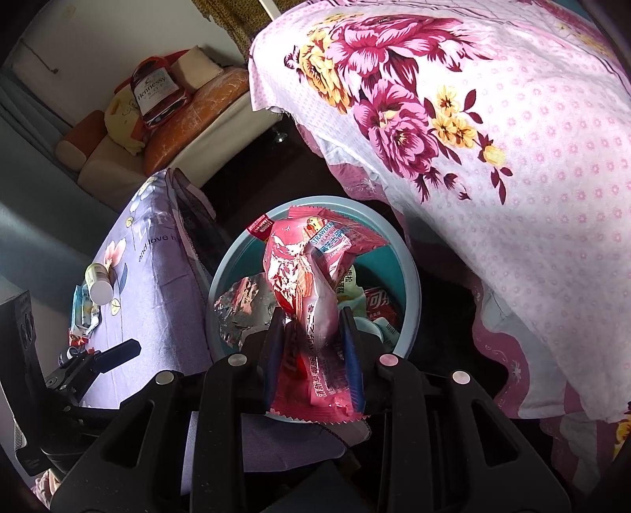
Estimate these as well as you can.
distance from camera to the point at (247, 273), in cm?
31.1 cm.
What's the camera's distance to the point at (354, 349), in cm?
8.5 cm.
How far back from the lens is the point at (347, 401), in cm?
9.6 cm.
Please report the distance between the lens and the point at (314, 289). Use cm.
10.3 cm.
